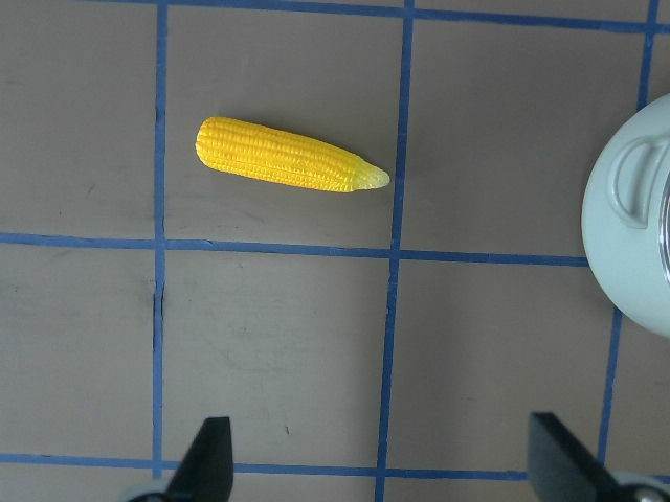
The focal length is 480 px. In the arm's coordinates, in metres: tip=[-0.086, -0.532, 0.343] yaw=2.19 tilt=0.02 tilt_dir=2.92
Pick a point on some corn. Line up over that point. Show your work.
Corn: pixel (252, 151)
Where the gripper would land: (345, 277)
Gap right in the image: about -0.085 m
Gap up in the image: about 0.124 m
Image right, in the arm's axes = (cos(yaw), sin(yaw)) = (cos(2.19), sin(2.19)) = (-0.580, 0.814)
Image up, in the arm's axes = (-sin(yaw), cos(yaw)) = (-0.814, -0.580)
Move = gap right * image right + gap up * image up = -0.085 * (-0.580, 0.814) + 0.124 * (-0.814, -0.580) = (-0.052, -0.141) m
Target = tip + move = (-0.086, -0.532) + (-0.052, -0.141) = (-0.138, -0.673) m
Distance to move = sqrt((-0.052)^2 + (-0.141)^2) = 0.150 m
Already lined up (within 0.02 m)? 0.150 >= 0.02, so no
